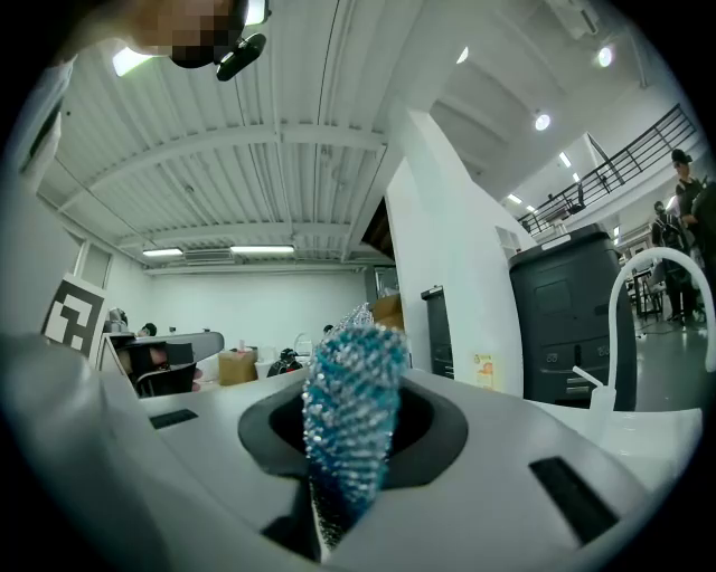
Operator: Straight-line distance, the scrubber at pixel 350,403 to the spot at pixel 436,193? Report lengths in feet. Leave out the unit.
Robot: 3.1
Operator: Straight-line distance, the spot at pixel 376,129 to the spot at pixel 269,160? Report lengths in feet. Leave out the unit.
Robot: 3.9
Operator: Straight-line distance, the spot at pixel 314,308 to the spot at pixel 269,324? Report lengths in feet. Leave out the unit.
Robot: 3.4
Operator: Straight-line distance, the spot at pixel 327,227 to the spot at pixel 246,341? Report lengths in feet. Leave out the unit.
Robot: 9.4
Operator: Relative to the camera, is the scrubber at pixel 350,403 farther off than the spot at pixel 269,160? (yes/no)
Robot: no
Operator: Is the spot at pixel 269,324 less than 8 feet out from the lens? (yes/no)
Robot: no
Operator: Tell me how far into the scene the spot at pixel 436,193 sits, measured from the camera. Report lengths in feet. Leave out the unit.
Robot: 2.4
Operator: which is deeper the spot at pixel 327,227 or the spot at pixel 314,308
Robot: spot at pixel 314,308
